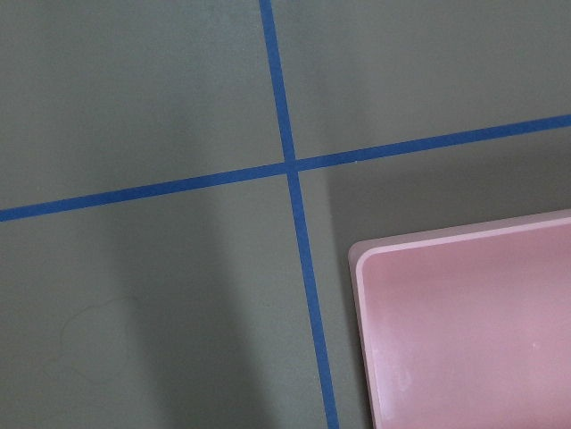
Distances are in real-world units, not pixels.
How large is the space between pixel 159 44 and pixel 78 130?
0.102 m

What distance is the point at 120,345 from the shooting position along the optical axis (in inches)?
14.49

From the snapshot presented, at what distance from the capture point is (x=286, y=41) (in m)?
0.354

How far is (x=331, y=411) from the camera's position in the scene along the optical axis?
0.370m

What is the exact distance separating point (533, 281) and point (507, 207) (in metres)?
0.068

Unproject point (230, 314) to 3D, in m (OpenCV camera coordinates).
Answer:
(-0.050, 0.090, 0.366)

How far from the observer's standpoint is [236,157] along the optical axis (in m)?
0.359

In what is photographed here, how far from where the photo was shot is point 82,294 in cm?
36.6

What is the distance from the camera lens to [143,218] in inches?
14.26

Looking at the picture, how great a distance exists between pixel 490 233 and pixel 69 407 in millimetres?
380

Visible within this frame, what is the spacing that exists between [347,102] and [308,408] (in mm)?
273

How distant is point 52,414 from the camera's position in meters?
0.371

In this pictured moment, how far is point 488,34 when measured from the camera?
0.353 meters

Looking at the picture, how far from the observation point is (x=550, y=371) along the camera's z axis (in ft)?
1.192

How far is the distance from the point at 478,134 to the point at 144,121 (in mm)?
289

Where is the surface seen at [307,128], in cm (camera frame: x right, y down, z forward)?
(1.8, -7.4, 35.8)

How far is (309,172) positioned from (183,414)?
24.4cm

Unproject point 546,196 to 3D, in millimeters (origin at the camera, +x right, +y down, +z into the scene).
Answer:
(227, -15, 360)
